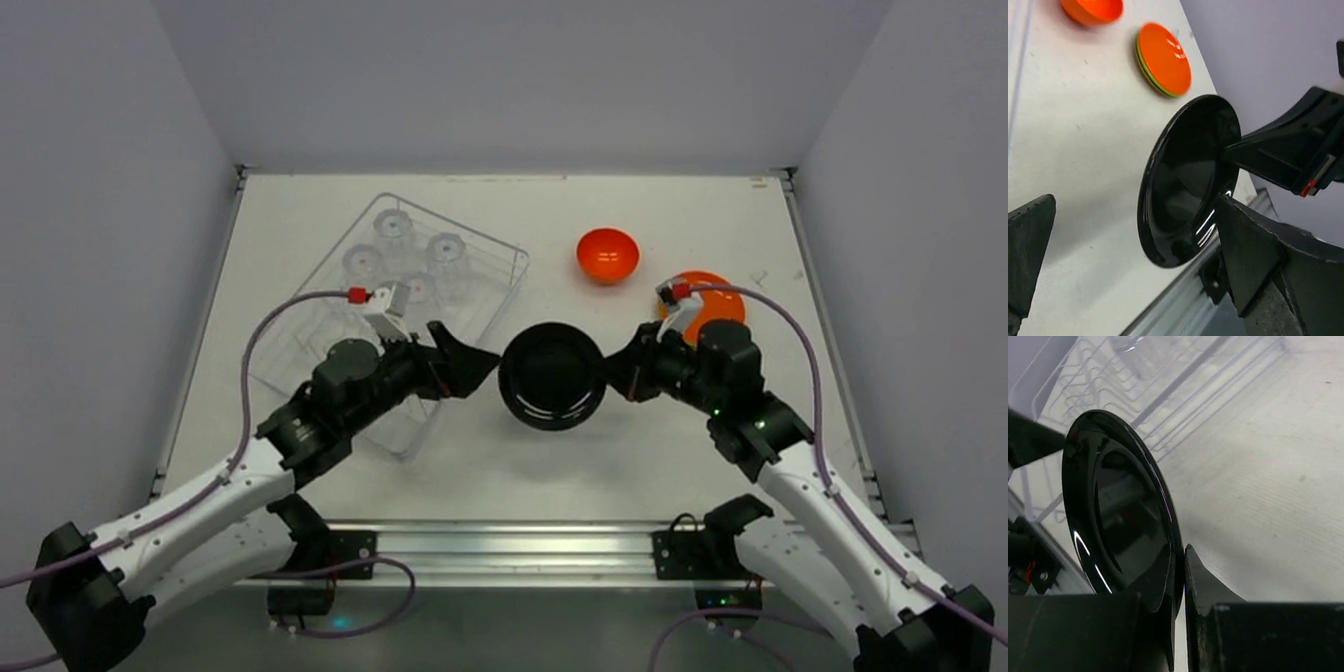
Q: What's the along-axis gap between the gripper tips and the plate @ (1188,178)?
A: 7.6cm
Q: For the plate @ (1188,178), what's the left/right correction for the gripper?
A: right 4.6cm
